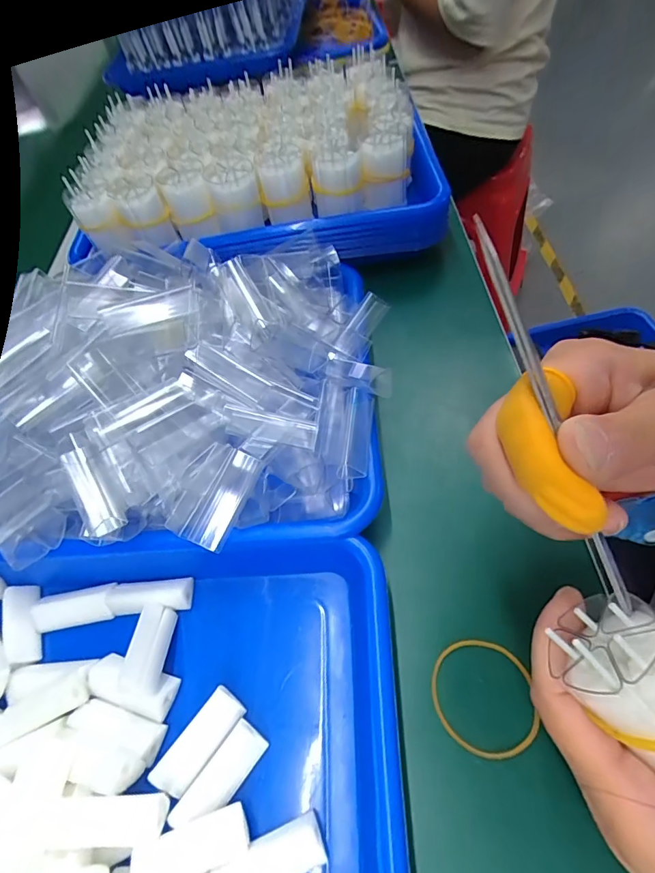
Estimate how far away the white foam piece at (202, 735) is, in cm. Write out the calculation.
Endpoints: (234, 695), (159, 790)
Real size ≈ 5.8 cm
Size in pixels = √((234 - 159)² + (790 - 695)²) = 121 px
Focal length ≈ 440 px
Depth = focal length · real size / size in pixels = 440 · 5.8 / 121 = 21.1 cm
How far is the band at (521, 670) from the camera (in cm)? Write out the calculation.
Endpoints: (484, 640), (484, 760)
Real size ≈ 5.9 cm
Size in pixels = 760 - 640 = 120 px
Depth = focal length · real size / size in pixels = 440 · 5.9 / 120 = 21.6 cm
